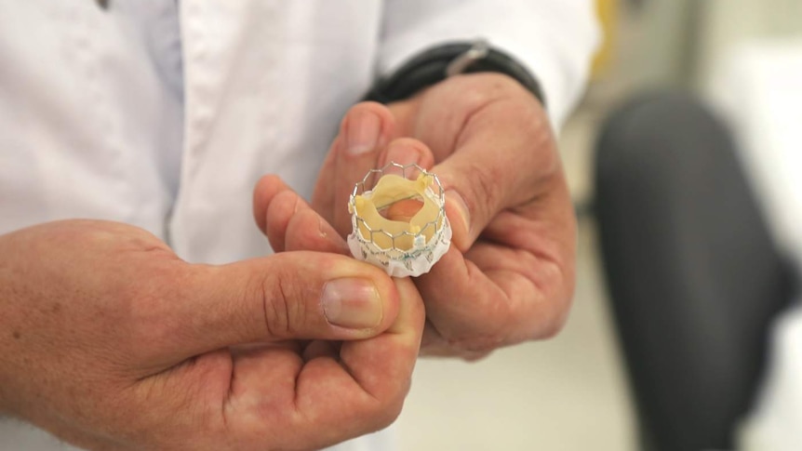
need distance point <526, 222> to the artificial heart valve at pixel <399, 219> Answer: That's roughly 9.3 centimeters.
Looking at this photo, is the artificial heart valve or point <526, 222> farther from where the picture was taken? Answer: The more distant is point <526, 222>.
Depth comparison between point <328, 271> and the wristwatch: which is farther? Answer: It's the wristwatch.
